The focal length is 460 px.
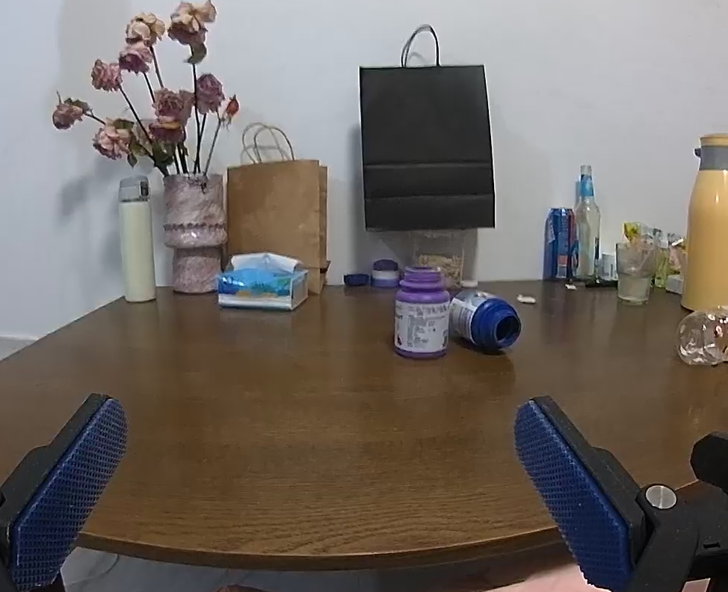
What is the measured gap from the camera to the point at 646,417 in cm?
34.0

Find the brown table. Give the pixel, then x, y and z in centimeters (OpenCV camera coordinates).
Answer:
(285, 432), at (-5.9, 10.8, 34.6)

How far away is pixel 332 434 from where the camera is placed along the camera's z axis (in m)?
0.346

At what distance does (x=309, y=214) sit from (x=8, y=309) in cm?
84.0

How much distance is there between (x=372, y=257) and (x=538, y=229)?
395 millimetres

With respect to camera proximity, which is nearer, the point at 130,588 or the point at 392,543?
the point at 392,543

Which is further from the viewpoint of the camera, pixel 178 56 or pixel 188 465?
pixel 178 56

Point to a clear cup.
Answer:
(712, 337)

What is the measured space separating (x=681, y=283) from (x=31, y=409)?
107.6 cm

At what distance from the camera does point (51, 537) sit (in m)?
0.063

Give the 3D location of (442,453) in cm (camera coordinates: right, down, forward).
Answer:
(5.8, 11.4, 31.8)

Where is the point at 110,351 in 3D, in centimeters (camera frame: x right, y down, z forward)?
(-31.2, 7.3, 50.7)

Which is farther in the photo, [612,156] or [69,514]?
[612,156]

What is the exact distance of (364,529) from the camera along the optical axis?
0.237m

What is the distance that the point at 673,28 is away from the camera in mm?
931

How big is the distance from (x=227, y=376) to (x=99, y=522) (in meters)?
0.248

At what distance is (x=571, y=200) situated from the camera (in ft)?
3.290

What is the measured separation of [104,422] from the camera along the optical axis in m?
0.092

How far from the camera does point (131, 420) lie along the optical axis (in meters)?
0.343
